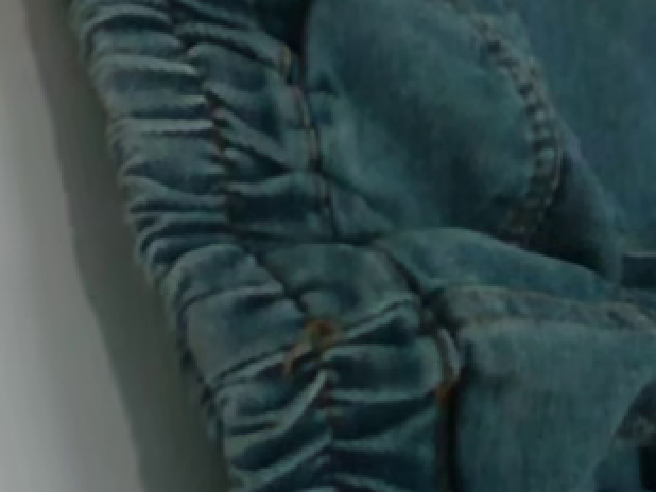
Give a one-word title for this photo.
Denim
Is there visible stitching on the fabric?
Yes, along the seams
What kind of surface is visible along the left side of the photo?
A plain, pale grey surface
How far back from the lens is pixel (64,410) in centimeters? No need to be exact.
Roughly 22 centimeters
